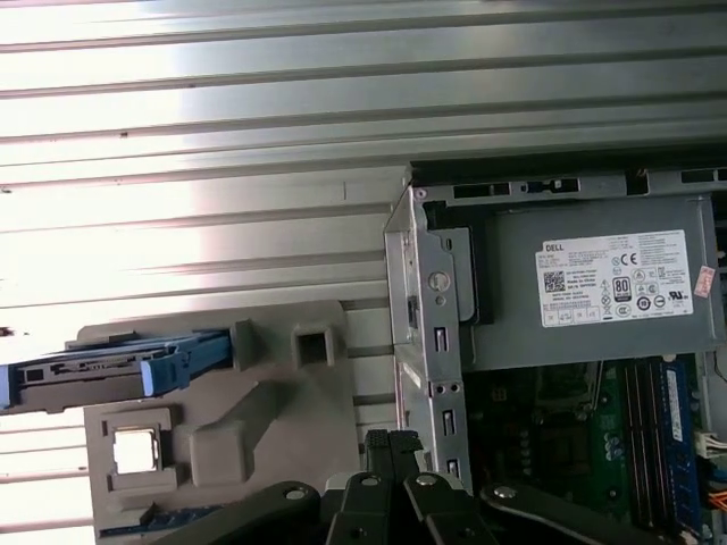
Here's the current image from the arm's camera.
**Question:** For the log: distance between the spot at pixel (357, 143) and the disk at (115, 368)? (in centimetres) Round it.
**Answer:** roughly 26cm

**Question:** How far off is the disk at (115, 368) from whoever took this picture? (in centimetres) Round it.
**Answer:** The camera is 22cm from the disk at (115, 368).

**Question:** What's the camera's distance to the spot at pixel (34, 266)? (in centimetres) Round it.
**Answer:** 38cm or so.

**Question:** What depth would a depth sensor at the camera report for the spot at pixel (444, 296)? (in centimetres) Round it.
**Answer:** Around 21cm.

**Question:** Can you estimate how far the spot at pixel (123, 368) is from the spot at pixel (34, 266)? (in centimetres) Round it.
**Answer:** Looks like 23cm.

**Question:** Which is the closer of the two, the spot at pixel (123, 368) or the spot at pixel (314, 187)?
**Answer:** The spot at pixel (123, 368) is closest.

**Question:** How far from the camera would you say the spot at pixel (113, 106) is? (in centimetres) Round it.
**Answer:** The camera is 38cm from the spot at pixel (113, 106).

